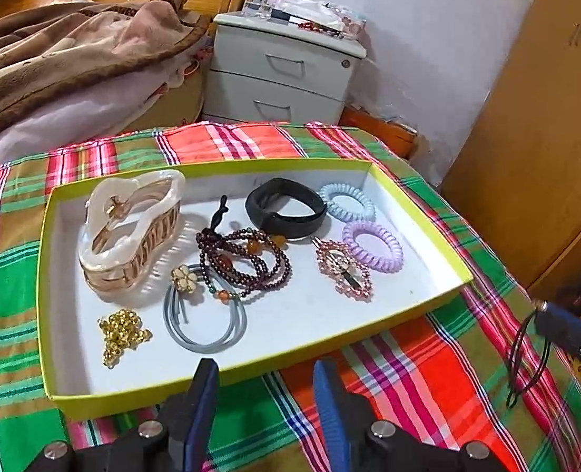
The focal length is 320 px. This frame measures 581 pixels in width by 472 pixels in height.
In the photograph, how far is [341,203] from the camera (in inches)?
11.58

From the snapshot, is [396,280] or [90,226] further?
[396,280]

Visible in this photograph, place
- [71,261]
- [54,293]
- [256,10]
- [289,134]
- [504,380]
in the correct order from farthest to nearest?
1. [256,10]
2. [289,134]
3. [504,380]
4. [71,261]
5. [54,293]

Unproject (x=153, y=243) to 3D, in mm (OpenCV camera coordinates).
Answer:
(-80, 3, 178)

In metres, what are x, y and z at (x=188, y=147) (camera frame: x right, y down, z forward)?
(-0.094, -0.086, 0.289)

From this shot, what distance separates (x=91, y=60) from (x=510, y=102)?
1294mm

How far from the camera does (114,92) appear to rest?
0.480 m

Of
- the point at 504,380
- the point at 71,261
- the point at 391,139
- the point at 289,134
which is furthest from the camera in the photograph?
the point at 391,139

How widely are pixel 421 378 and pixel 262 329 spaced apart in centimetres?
11.0

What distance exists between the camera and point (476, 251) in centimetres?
31.5

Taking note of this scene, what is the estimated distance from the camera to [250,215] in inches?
9.22

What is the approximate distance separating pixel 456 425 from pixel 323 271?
0.467 feet

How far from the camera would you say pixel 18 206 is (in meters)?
0.190

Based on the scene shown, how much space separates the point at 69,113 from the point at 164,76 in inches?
11.59

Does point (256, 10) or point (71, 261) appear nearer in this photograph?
point (71, 261)

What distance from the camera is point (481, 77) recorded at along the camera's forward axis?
1.088 meters

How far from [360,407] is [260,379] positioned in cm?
8.7

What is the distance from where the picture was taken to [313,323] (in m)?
0.191

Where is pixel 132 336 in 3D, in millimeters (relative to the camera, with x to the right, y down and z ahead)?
(-83, 51, 150)

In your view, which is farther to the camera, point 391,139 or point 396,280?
point 391,139

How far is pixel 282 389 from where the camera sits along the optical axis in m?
0.157

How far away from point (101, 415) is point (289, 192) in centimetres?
21.6

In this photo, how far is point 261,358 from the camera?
0.433ft
